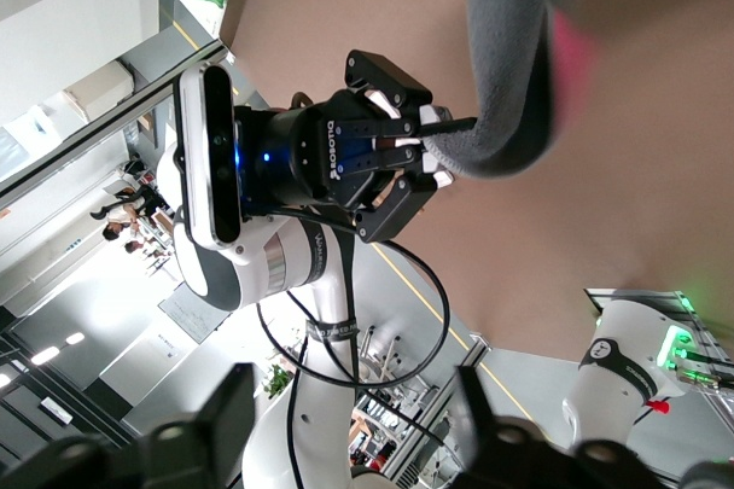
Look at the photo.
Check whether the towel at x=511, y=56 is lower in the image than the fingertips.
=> No
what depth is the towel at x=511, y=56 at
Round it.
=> Roughly 0.24m
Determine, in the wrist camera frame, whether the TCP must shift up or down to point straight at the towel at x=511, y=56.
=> Up
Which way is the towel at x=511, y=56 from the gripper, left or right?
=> Right
